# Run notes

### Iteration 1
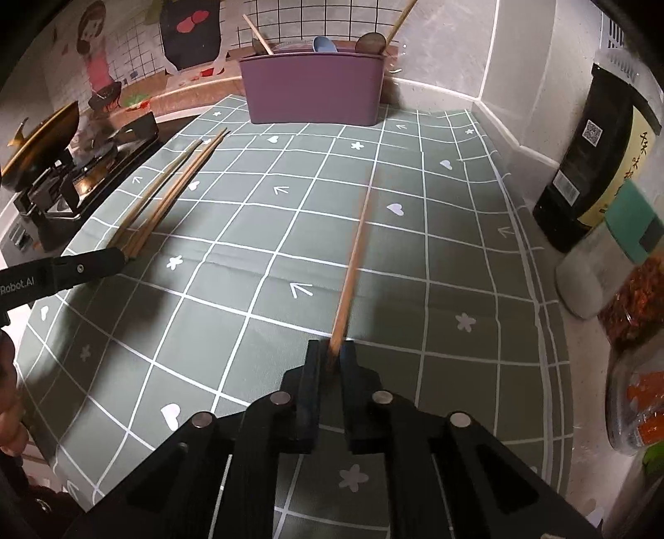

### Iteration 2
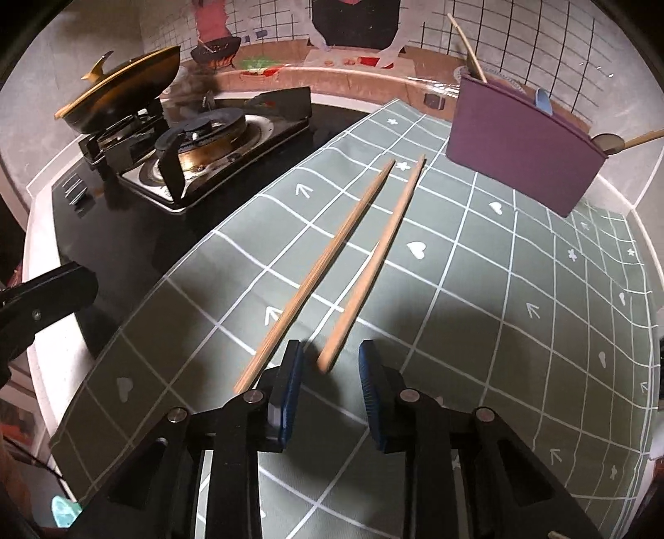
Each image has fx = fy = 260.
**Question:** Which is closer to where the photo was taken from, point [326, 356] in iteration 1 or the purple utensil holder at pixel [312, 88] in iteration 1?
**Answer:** Point [326, 356] in iteration 1

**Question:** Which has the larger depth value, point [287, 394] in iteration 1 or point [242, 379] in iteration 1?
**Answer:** Point [242, 379] in iteration 1


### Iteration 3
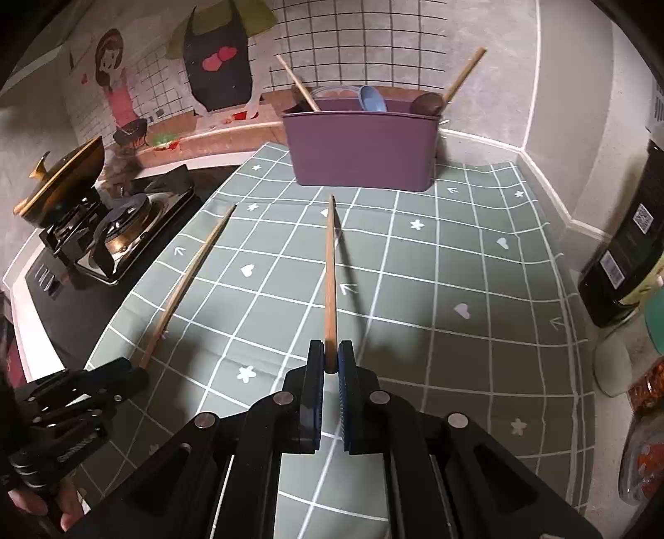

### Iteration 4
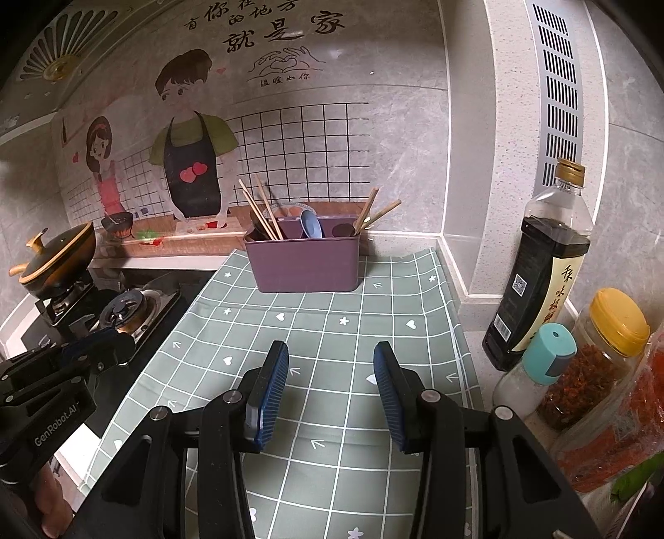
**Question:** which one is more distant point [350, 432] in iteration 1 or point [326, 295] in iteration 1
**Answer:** Point [326, 295] in iteration 1

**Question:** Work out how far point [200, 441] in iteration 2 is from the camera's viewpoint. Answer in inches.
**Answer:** 2.4 inches

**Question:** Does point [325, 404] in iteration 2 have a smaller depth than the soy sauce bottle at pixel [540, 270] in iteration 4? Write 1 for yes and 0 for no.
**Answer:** 1

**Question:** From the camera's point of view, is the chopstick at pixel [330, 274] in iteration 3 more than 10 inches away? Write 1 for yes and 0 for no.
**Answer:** 0

